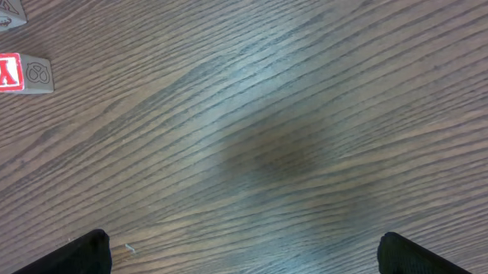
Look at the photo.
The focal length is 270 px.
Going 8 inches along the direction the fingers point: short of the pale wooden cube located at (21, 71) still? Return a boolean. false
up or down in the picture so the gripper points at the pale wooden cube located at (21, 71) up
The pale wooden cube located at (21, 71) sideways from the fingers: how far, in inches? 7.4 inches to the left
